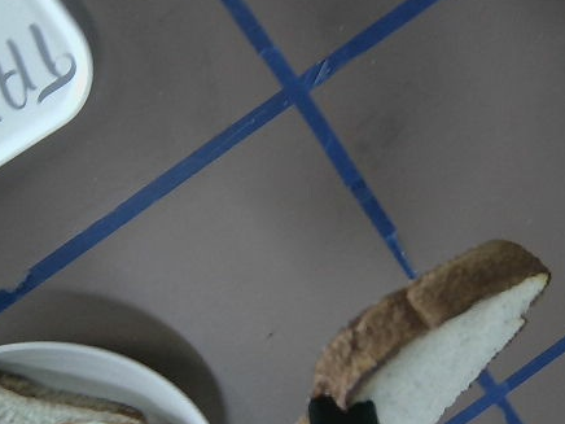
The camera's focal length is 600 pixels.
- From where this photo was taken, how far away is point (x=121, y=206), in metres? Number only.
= 0.326
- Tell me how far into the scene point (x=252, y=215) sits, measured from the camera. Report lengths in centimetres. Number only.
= 33.8
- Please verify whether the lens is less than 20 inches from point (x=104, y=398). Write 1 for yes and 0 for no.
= 1
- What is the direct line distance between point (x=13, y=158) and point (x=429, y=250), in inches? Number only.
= 9.3
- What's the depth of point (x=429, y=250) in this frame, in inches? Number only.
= 14.2
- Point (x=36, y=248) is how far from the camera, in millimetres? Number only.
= 324
